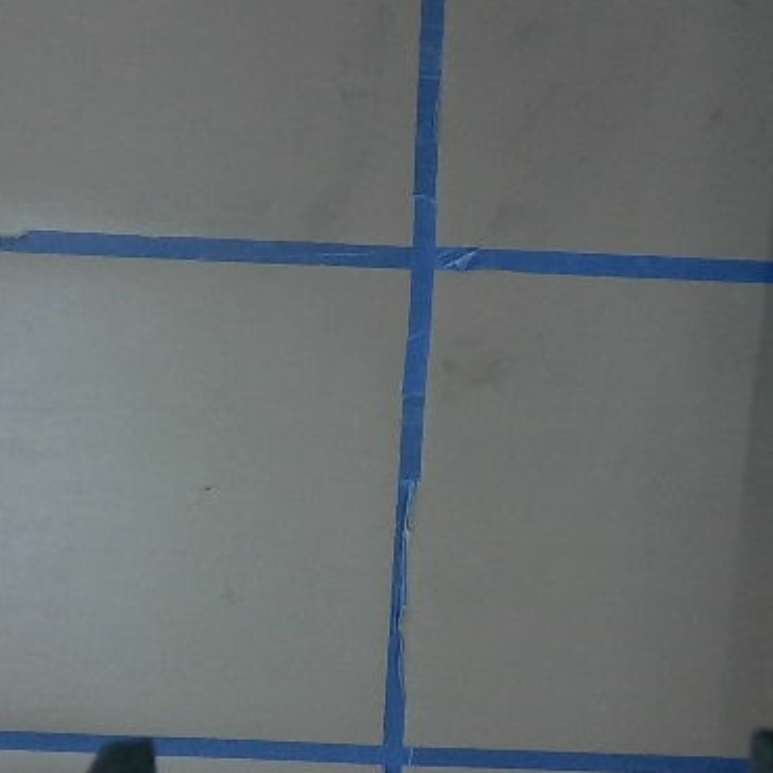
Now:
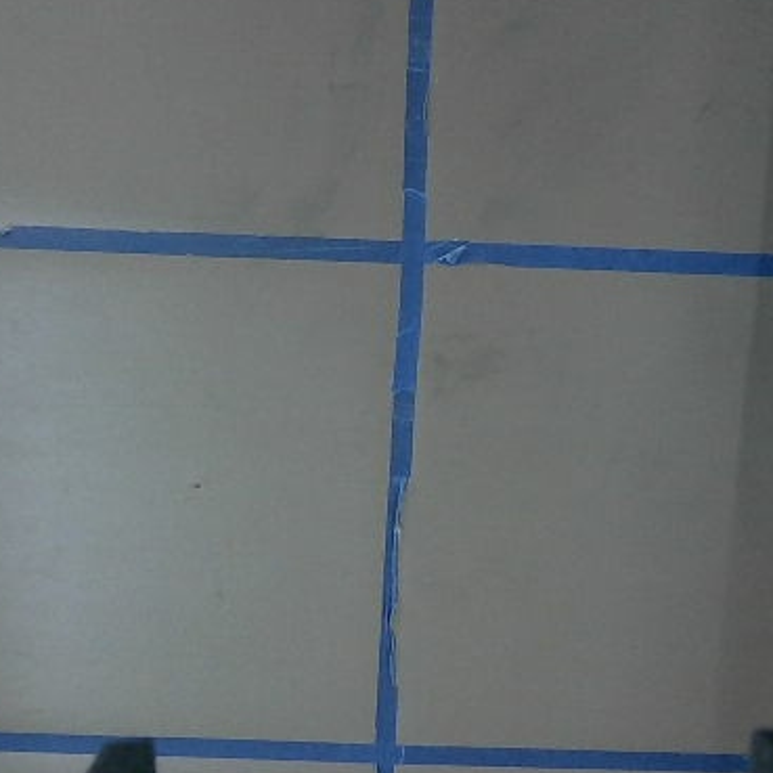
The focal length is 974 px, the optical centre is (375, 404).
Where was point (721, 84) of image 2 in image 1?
[730, 93]
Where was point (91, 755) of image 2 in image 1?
[92, 754]
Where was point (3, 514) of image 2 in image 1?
[15, 515]
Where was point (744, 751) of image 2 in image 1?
[747, 752]
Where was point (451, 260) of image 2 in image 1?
[461, 266]
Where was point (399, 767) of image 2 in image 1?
[406, 769]
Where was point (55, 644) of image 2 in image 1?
[66, 644]
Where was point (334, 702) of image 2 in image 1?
[342, 704]
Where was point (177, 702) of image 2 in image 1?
[186, 703]
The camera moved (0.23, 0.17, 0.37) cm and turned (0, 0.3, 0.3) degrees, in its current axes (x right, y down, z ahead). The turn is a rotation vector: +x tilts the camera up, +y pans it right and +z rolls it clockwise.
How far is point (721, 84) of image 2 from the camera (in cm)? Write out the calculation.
In image 1: (730, 93)
Lens distortion: small
Corrected for the turn = (730, 93) rotated by (0, -0.3, -0.3) degrees = (723, 92)
Shift in y = 92 - 84 = 8 px, too small to triangulate
Estimated depth: about 41.8 cm
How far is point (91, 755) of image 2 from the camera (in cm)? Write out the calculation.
In image 1: (92, 754)
Lens distortion: small
Corrected for the turn = (92, 754) rotated by (0, -0.3, -0.3) degrees = (88, 756)
Shift in x = 88 - 91 = -3 px, too small to triangulate
Estimated depth: about 47.5 cm
